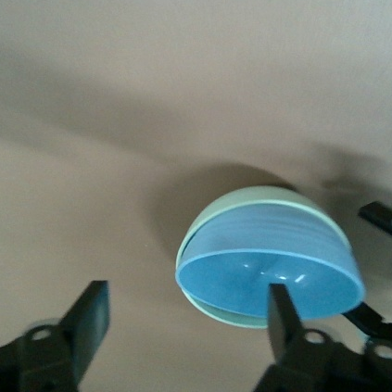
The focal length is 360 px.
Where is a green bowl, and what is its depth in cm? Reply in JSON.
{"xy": [249, 196], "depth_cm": 27.1}
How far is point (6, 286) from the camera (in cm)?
37.6
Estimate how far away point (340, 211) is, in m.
0.314
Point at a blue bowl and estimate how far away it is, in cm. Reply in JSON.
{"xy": [268, 276], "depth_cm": 31.9}
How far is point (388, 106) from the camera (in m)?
0.266
